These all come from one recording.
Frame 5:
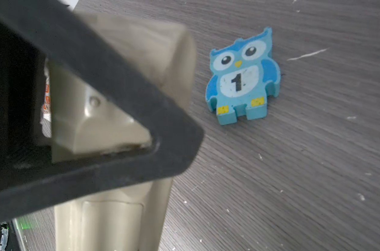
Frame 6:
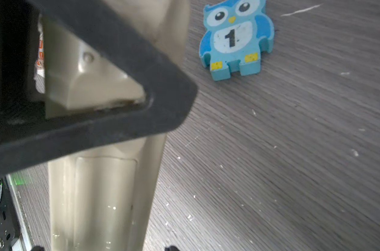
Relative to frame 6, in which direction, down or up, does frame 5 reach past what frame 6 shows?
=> Up.
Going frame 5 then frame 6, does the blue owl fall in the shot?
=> No.
